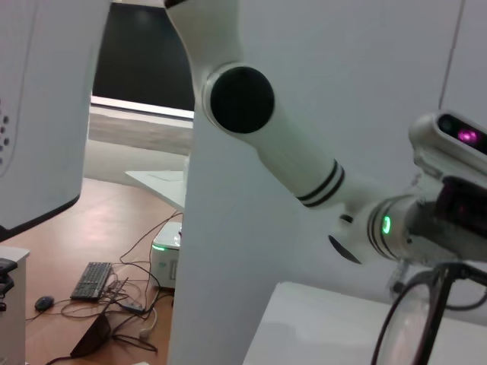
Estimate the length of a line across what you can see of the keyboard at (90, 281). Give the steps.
Physical span: about 9.2 cm
Opposite edges: (81, 276), (104, 288)
Span in the image = sqrt((104 - 81)^2 + (288 - 276)^2) = 26 px
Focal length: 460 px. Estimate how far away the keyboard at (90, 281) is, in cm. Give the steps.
Distance = focal length * physical span / span in the image = 460 * 9.2 / 26 = 162.8 cm
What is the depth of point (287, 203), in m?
0.68
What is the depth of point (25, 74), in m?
0.20
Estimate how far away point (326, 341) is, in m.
0.60
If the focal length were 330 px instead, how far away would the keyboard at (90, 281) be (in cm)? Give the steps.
Distance = focal length * physical span / span in the image = 330 * 9.2 / 26 = 116.8 cm
